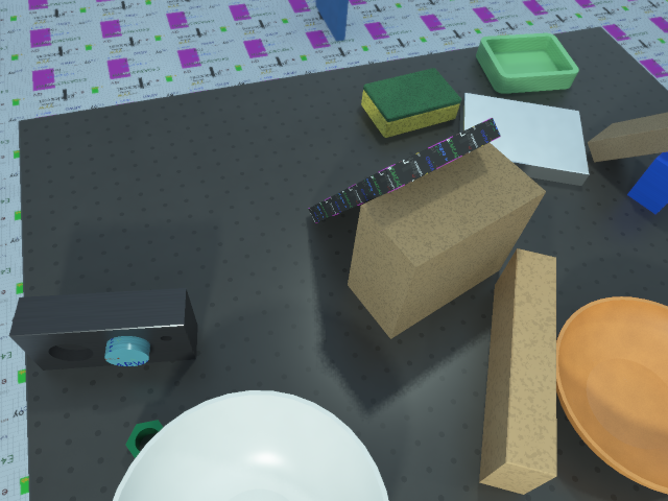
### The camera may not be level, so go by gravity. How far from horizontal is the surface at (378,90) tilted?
0 degrees

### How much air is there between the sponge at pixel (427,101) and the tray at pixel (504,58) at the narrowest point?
0.07 metres

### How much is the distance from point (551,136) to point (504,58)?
0.16 metres

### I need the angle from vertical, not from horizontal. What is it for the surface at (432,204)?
90 degrees

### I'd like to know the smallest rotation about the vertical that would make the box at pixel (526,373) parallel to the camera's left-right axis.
76 degrees

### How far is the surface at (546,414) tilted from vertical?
90 degrees

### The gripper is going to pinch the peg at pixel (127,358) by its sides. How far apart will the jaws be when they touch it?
0.03 metres

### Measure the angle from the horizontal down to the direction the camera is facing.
55 degrees

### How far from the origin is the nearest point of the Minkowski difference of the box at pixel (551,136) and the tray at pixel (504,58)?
0.03 metres

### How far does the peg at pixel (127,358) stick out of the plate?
0.01 metres

